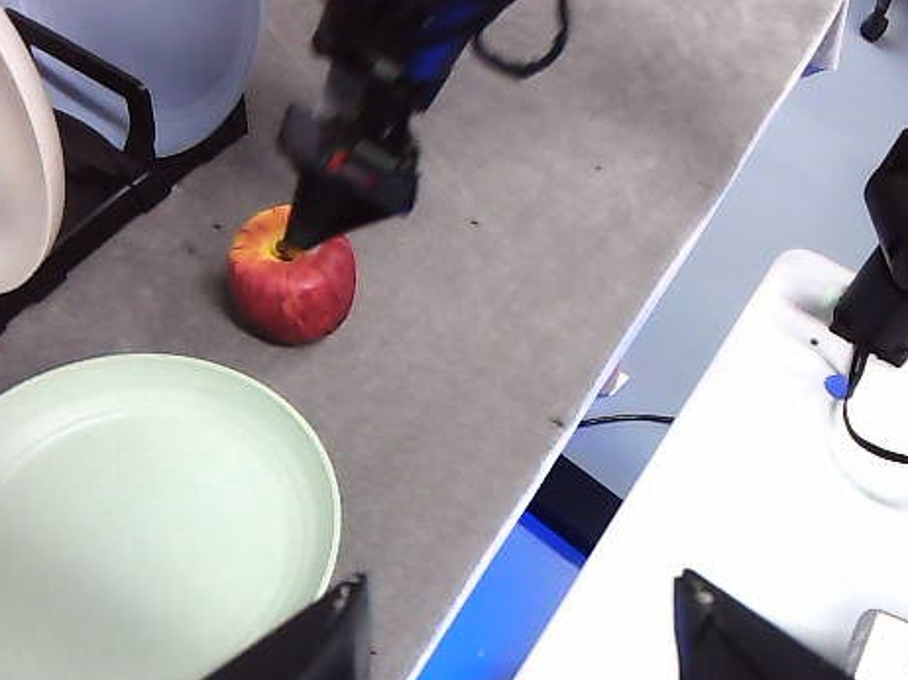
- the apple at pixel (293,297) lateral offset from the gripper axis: 13 centimeters left
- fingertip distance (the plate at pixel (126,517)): 39 centimeters
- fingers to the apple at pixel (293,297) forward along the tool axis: 38 centimeters
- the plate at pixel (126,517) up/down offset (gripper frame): 14 centimeters down
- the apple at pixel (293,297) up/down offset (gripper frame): 4 centimeters down
